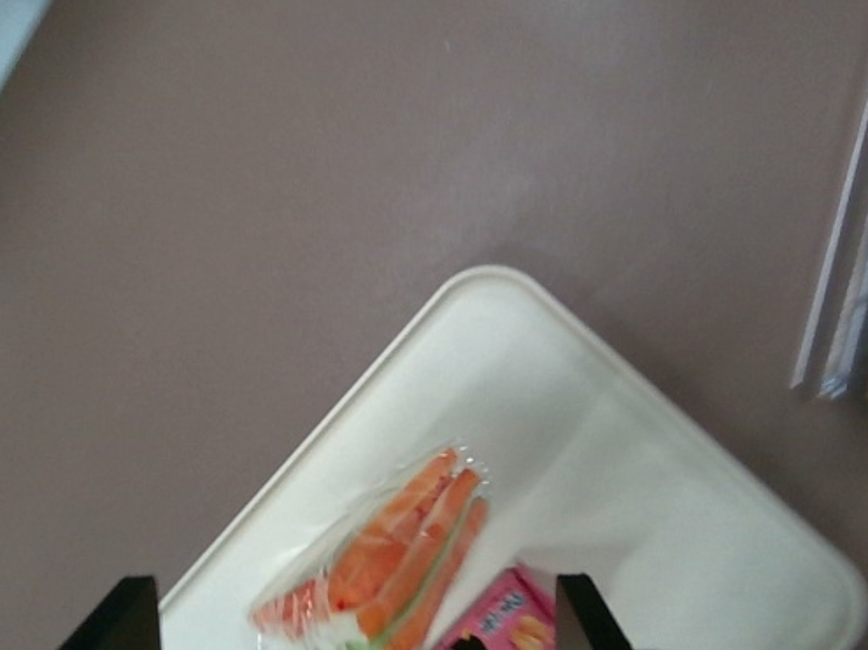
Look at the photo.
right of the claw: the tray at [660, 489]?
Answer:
yes
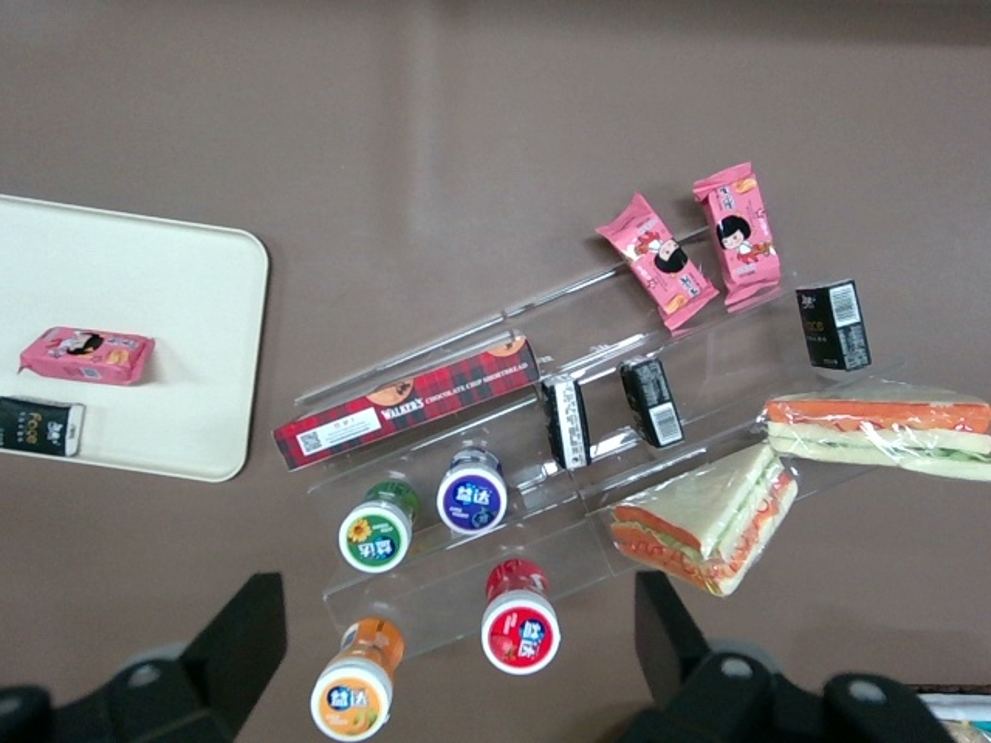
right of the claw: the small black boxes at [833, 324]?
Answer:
yes
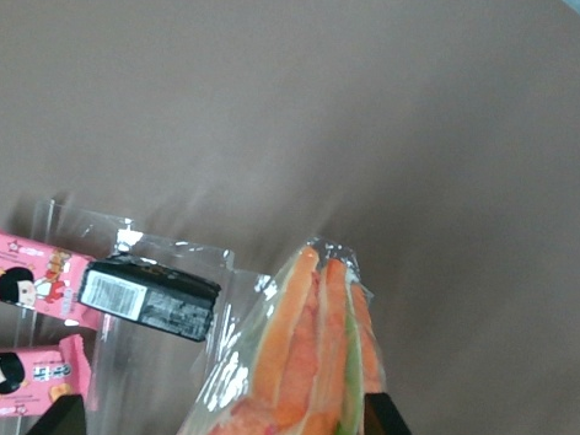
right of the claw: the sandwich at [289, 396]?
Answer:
yes
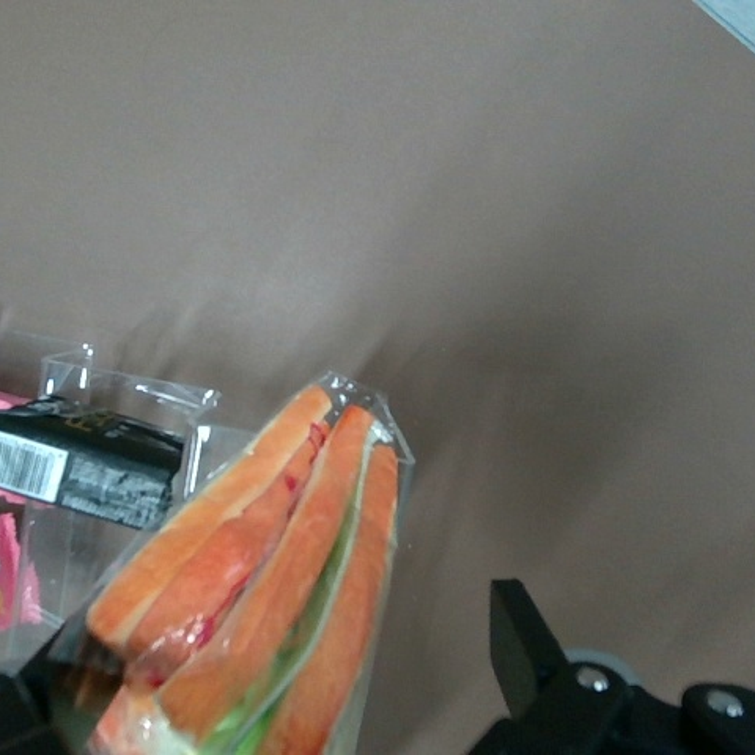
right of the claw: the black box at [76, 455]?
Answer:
no
